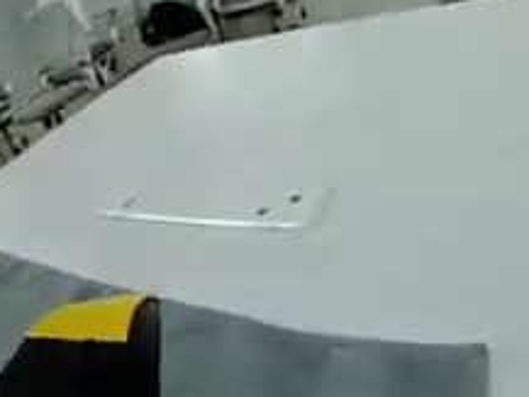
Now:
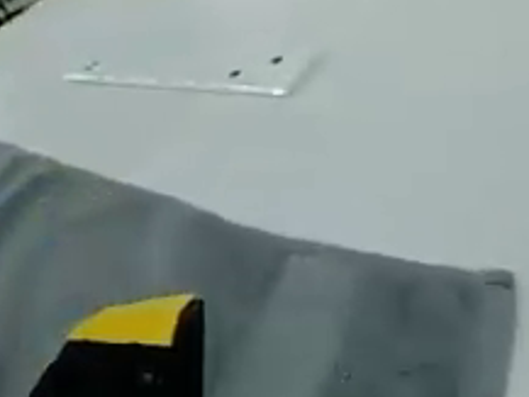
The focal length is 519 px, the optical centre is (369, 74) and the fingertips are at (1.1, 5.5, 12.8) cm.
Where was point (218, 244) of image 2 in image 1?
[276, 346]
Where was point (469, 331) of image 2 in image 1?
[459, 390]
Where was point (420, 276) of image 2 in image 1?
[422, 353]
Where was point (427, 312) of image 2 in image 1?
[429, 380]
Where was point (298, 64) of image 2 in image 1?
[314, 203]
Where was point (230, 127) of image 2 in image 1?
[266, 257]
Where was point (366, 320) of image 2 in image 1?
[386, 391]
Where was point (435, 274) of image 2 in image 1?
[432, 350]
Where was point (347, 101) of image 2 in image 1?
[355, 230]
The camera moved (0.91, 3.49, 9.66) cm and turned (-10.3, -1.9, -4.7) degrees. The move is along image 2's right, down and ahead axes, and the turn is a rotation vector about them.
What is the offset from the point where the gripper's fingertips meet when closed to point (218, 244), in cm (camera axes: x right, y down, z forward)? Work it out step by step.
Same point in image 1: (276, 346)
Lens distortion: too large to triangulate
Depth by eye: about 23.4 cm
Right of the camera: about -7.3 cm
Down from the camera: about 8.3 cm
Offset = (right, down, depth) - fingertips = (-7.3, 8.3, 23.4) - (1.1, 5.5, 12.8) = (-8.4, 2.8, 10.6) cm
Between the fingers? no
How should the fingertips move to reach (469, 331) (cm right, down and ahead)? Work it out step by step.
Same point in image 1: (459, 390)
Lens distortion: too large to triangulate
Depth by eye: about 17.0 cm
Right of the camera: about 3.6 cm
Down from the camera: about 9.4 cm
Offset = (right, down, depth) - fingertips = (3.6, 9.4, 17.0) - (1.1, 5.5, 12.8) = (2.5, 3.9, 4.2) cm
Between the fingers? no
